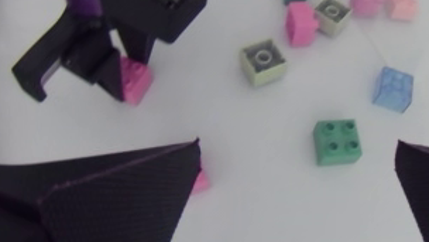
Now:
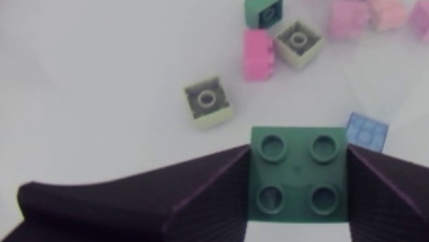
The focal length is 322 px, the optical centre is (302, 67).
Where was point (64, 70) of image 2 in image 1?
hidden
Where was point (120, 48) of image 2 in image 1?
hidden
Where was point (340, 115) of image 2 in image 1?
[373, 71]
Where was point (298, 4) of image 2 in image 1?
out of view
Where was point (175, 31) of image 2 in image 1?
[216, 6]
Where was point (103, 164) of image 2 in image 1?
[160, 124]
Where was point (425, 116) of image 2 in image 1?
out of view
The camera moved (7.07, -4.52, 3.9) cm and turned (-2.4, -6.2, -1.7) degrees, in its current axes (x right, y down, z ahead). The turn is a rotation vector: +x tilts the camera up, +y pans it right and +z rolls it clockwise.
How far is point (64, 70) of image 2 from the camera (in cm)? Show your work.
In image 1: hidden, so can't triangulate
Estimated depth: about 25.9 cm
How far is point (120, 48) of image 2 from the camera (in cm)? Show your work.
In image 1: hidden, so can't triangulate
Estimated depth: about 27.9 cm
